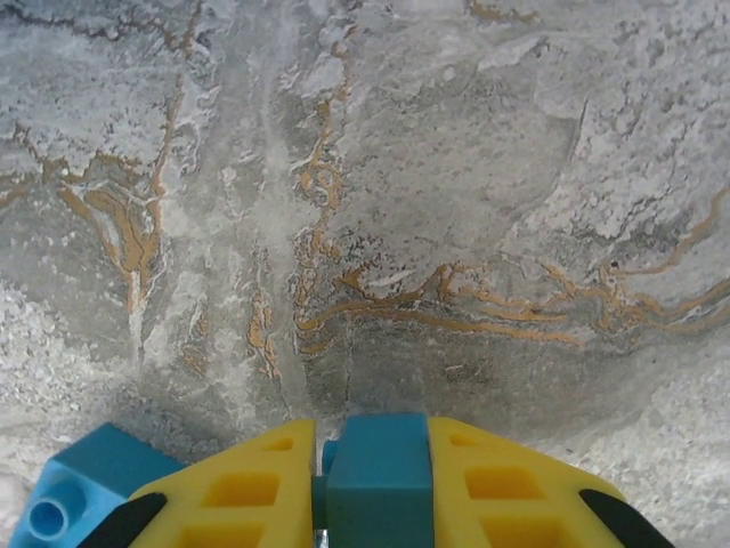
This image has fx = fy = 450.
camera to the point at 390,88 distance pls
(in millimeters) The point at 390,88 sits about 103 millimeters away.
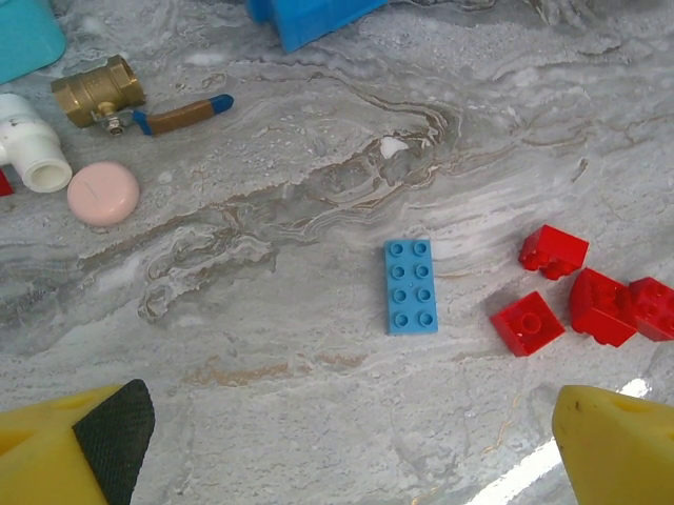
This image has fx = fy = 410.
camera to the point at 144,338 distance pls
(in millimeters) The point at 144,338 sits about 288 millimeters away.
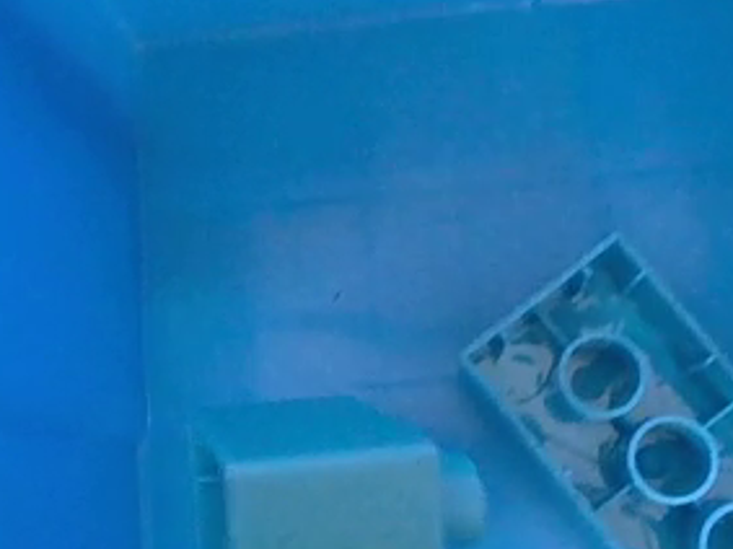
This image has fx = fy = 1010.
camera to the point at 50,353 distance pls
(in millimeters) The point at 50,353 sits about 139 millimeters away.
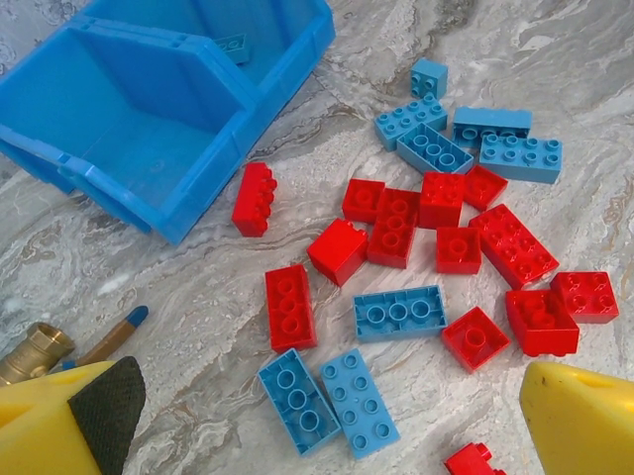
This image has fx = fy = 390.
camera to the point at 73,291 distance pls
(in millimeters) The point at 73,291 sits about 377 millimeters away.
